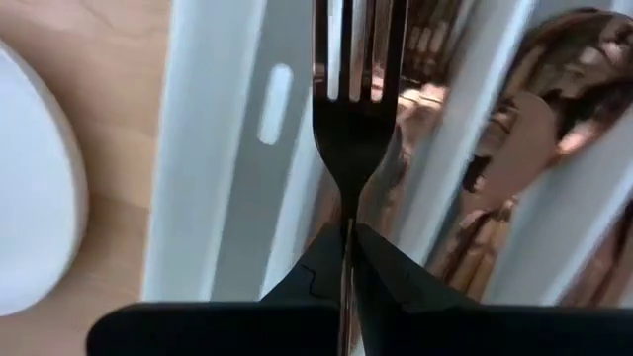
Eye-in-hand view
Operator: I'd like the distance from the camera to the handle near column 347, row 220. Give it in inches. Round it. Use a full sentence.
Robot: In camera coordinates, the handle near column 347, row 220 has a depth of 4 inches.
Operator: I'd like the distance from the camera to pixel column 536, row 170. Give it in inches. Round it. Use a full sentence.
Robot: In camera coordinates, pixel column 536, row 170 has a depth of 5 inches.
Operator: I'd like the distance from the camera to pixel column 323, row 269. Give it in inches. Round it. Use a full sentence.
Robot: In camera coordinates, pixel column 323, row 269 has a depth of 3 inches.
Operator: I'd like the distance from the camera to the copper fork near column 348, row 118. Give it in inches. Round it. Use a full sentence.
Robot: In camera coordinates, the copper fork near column 348, row 118 has a depth of 4 inches.
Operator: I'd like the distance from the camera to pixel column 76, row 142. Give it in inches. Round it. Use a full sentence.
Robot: In camera coordinates, pixel column 76, row 142 has a depth of 7 inches.
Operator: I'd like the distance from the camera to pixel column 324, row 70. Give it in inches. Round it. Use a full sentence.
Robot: In camera coordinates, pixel column 324, row 70 has a depth of 4 inches.
